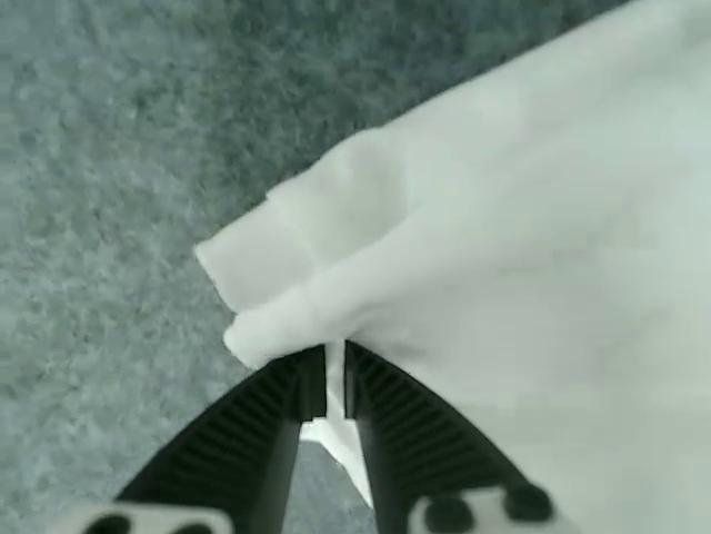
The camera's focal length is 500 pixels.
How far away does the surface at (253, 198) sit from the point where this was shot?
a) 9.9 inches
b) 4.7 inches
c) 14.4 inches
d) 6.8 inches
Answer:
b
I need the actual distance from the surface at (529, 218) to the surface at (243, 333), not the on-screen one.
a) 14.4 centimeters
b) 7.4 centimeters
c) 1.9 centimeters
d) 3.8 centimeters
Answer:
b
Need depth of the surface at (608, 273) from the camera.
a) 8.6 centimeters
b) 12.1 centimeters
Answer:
b
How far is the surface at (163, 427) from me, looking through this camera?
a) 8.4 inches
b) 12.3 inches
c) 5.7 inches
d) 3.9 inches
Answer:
c
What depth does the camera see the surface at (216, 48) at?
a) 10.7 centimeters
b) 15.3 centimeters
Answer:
a
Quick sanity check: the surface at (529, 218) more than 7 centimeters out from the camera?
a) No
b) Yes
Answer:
b
